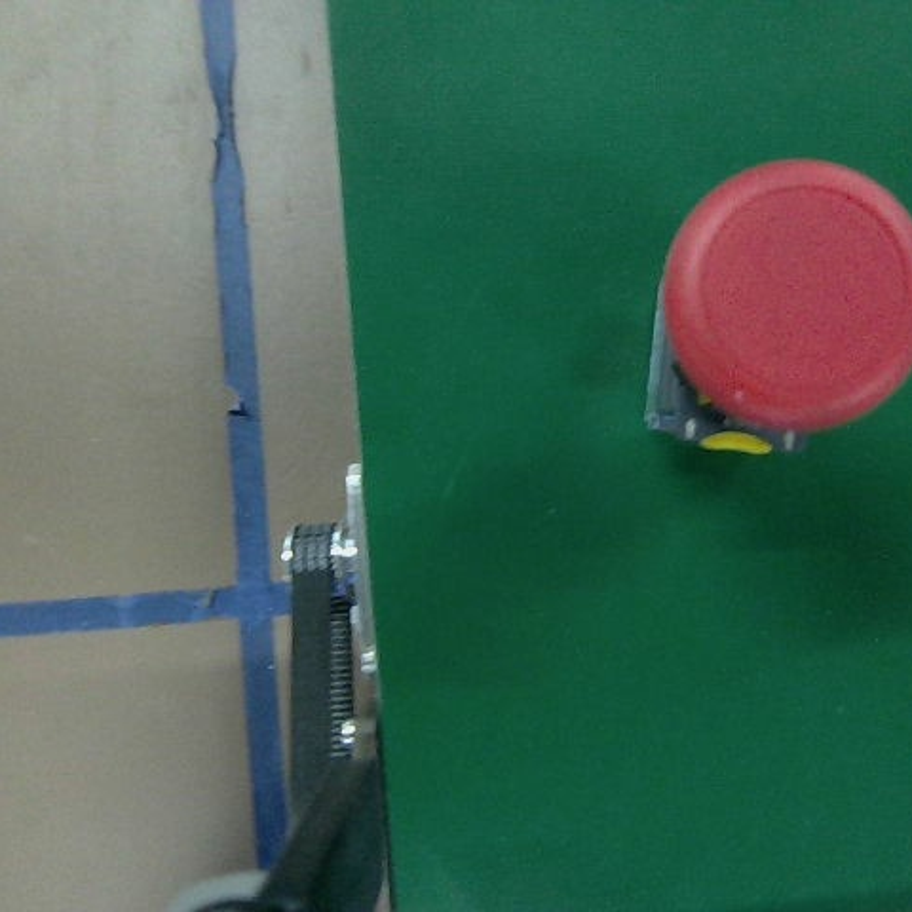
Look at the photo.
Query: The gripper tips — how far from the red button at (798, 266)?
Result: 9.3 centimeters
